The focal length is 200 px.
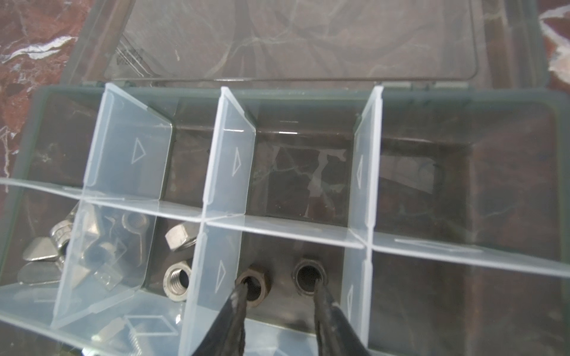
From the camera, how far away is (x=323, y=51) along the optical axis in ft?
0.50

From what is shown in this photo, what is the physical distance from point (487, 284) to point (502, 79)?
0.12 metres

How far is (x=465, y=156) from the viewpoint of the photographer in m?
0.12

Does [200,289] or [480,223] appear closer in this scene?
[200,289]

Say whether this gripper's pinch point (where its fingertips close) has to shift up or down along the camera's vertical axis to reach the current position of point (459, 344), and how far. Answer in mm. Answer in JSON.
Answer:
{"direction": "down", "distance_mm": 36}

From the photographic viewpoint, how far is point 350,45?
0.487 feet

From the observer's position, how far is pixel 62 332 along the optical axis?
0.10 metres

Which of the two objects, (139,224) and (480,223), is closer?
(480,223)

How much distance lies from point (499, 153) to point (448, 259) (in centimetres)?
9.7

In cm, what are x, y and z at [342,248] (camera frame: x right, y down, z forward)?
(4.2, 4.2, 13.0)

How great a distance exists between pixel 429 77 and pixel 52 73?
350mm

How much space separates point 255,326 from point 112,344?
0.07 m

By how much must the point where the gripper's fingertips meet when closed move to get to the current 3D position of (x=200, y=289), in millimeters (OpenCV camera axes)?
(-35, -2, 1)

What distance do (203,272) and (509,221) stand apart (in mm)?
172

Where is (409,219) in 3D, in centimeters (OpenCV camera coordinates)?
(8.3, 2.4, 12.6)

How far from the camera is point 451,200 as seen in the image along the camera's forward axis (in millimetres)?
123

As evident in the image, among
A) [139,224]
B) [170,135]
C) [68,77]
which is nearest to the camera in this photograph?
[139,224]

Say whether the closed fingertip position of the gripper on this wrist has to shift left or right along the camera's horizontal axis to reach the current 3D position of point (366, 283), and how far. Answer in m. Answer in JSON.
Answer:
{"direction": "right", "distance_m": 0.035}

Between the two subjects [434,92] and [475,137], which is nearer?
[434,92]

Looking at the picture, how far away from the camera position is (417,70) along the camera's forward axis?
0.448ft

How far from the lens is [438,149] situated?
127 mm

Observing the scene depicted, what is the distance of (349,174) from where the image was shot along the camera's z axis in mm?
136

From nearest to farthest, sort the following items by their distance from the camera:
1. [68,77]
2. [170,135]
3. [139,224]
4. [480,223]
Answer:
[480,223] → [139,224] → [170,135] → [68,77]

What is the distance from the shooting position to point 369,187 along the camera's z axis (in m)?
0.08

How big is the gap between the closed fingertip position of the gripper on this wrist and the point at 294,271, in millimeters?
34

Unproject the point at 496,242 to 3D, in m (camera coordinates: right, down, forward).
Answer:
(0.127, 0.034, 0.116)

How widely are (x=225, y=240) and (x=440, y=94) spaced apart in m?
0.13
